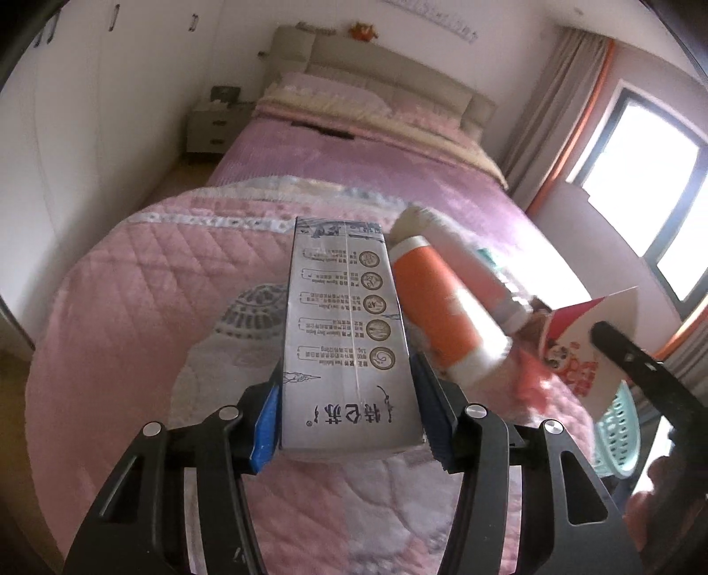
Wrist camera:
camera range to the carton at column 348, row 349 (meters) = 0.11
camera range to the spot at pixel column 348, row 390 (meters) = 0.10
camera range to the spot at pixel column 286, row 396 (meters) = 0.09
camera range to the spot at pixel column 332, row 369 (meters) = 0.10
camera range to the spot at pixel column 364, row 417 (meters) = 0.09
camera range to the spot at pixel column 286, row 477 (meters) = 0.13
